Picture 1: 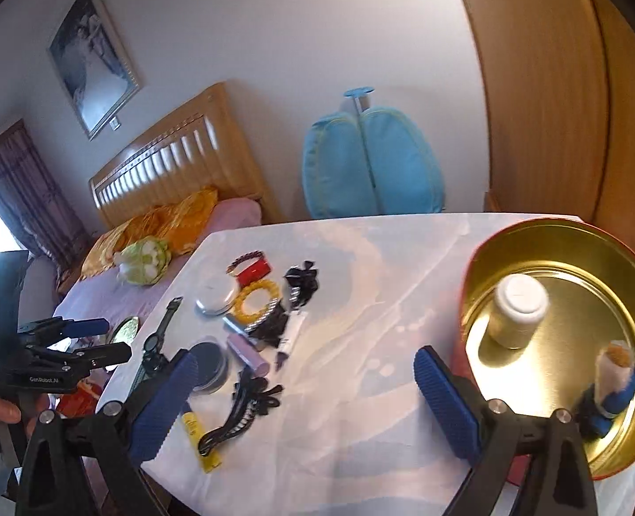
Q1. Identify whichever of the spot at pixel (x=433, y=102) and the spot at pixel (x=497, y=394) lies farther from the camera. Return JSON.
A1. {"result": "spot at pixel (x=433, y=102)"}

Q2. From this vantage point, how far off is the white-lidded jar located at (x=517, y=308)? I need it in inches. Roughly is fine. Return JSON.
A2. {"result_in": 7}

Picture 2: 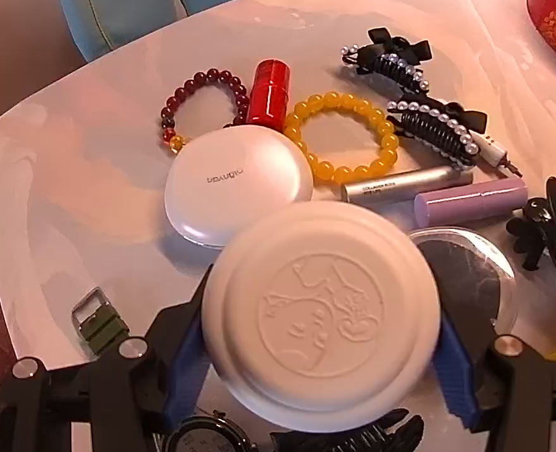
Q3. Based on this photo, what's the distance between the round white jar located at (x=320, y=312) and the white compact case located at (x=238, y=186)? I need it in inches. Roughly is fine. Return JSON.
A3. {"result_in": 5}

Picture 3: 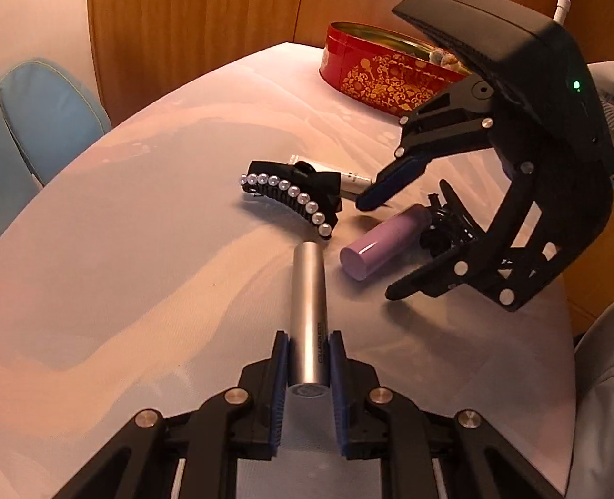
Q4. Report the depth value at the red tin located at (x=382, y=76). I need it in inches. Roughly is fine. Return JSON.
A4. {"result_in": 12}

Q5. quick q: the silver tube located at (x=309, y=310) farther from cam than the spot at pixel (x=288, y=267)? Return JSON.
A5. {"result": false}

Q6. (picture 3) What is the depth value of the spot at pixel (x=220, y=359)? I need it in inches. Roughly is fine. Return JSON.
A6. {"result_in": 5}

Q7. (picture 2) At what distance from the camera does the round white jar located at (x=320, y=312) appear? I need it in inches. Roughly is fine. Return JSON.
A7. {"result_in": 4}

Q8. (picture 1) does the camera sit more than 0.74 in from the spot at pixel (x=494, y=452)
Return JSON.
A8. {"result": true}

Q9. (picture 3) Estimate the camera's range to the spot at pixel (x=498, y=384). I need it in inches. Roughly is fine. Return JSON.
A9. {"result_in": 5}

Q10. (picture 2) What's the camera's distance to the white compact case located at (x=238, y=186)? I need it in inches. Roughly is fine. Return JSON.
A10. {"result_in": 8}

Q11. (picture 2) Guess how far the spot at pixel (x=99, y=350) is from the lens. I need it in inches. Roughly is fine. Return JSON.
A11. {"result_in": 7}

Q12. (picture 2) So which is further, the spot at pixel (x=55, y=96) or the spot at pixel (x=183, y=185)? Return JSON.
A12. {"result": "spot at pixel (x=55, y=96)"}

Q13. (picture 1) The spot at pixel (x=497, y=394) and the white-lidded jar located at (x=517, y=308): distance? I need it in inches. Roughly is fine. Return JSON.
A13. {"result_in": 3}

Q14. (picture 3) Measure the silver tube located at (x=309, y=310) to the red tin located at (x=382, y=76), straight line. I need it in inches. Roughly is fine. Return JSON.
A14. {"result_in": 12}

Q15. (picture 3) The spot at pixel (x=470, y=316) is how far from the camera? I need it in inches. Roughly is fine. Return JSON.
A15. {"result_in": 7}

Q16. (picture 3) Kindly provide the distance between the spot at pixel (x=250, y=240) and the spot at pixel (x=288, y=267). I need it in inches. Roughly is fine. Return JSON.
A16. {"result_in": 1}

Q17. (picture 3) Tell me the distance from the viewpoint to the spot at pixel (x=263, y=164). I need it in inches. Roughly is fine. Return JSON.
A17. {"result_in": 7}

